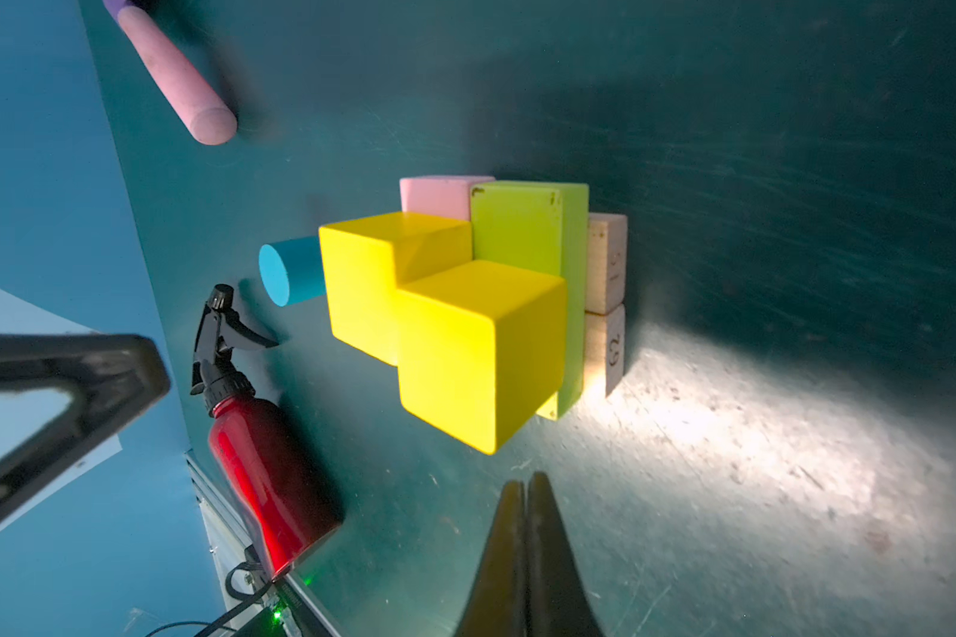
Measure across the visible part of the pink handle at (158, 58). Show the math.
Physical size ≈ 10.8 cm
Opposite edges: (119, 10), (226, 141)
Size in pixels = √((226 - 119)² + (141 - 10)²) = 169 px
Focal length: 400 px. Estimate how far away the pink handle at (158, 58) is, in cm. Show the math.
Depth = focal length × physical size / size in pixels = 400 × 10.8 / 169 = 25.6 cm
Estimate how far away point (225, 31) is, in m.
0.240
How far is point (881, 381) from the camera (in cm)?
9.1
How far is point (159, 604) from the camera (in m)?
0.576
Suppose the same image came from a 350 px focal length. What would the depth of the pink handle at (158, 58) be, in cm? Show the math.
Depth = focal length × physical size / size in pixels = 350 × 10.8 / 169 = 22.4 cm
